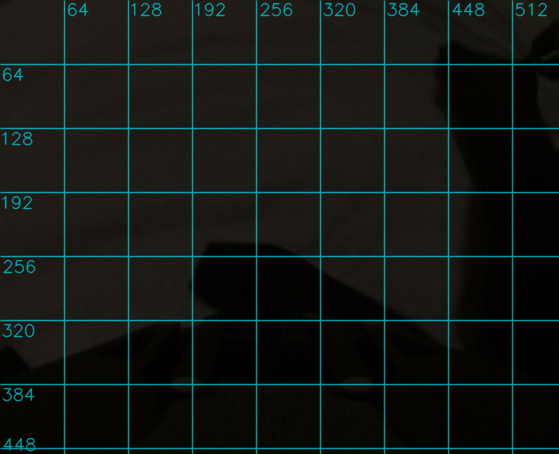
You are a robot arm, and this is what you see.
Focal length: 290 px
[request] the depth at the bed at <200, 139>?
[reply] 8.0 inches or so.
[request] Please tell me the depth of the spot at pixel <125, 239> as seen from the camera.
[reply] The spot at pixel <125, 239> sits about 6.6 inches away.
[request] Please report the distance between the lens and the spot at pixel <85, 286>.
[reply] Approximately 5.9 inches.
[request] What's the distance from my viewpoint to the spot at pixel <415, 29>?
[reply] I'd estimate 14.7 inches.
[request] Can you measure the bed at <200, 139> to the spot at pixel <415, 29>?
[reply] Somewhere around 17.4 inches.
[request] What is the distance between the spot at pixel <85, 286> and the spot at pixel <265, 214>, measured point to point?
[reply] About 5.1 inches.
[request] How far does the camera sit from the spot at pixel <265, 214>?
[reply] Approximately 7.7 inches.
